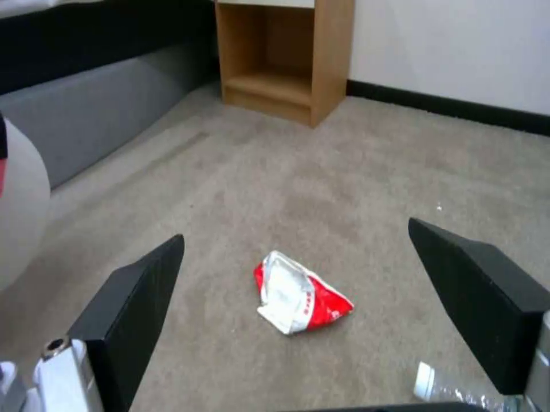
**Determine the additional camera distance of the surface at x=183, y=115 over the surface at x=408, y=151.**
20.6 centimeters.

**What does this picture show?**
A robot gripper's view of a crumpled red and white packet lying on a beige carpet.

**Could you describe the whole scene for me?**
Two dark gripper fingers frame a carpeted floor with a crumpled packet lying between them. A clear plastic bottle with a white cap is partly visible at the lower right, and a white rounded object is at the left edge. Behind them are a wooden cabinet with an open shelf, a grey upholstered base and a pale wall with a dark skirting board.

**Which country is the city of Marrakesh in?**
Marrakesh is in Morocco.

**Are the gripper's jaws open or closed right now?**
They are open.

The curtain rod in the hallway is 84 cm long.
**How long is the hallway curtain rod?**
The hallway curtain rod is 84 cm long.

